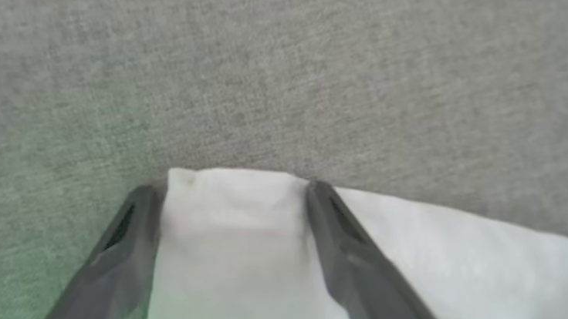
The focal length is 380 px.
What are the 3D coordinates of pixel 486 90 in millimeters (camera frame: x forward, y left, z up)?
(119, -60, 21)

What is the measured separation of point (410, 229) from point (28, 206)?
0.344ft

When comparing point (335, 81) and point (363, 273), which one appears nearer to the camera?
point (363, 273)

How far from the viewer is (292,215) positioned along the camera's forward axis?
10.4 centimetres

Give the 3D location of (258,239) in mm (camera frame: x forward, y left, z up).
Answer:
(103, 7, -21)

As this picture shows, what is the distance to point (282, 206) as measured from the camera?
104 mm

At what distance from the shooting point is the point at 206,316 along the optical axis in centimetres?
9.9

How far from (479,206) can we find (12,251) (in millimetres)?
131

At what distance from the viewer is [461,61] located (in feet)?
0.385

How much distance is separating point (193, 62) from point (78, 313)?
68 mm

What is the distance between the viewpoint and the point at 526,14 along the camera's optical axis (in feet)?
0.398

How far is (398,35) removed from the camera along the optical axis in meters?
0.114

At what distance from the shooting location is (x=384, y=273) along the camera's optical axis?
7.6cm

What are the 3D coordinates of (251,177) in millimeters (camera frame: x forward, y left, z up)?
(102, 9, -5)

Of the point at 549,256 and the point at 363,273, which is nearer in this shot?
the point at 363,273

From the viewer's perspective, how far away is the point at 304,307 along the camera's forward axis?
10.3 cm

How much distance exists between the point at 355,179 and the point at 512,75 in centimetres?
5.9

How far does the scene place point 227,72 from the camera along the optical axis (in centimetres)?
10.4

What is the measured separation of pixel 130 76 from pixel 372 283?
78mm

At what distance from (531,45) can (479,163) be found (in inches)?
1.60

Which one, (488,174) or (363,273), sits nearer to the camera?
(363,273)
